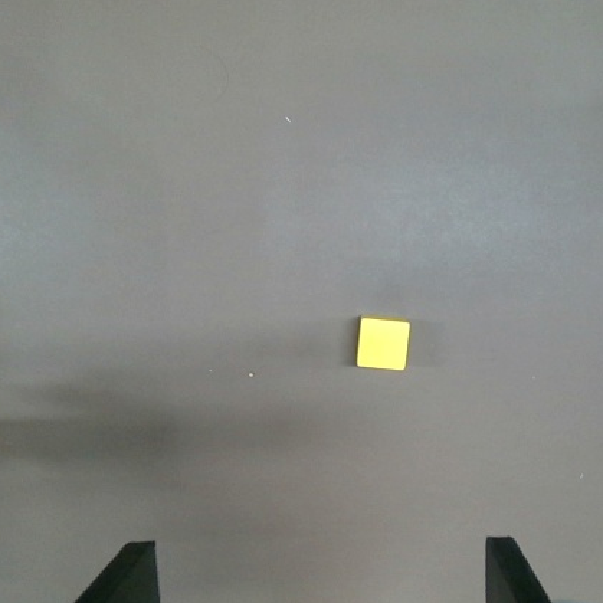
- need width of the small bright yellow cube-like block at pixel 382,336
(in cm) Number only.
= 5.1
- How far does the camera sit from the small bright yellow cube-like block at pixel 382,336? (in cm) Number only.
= 56.3
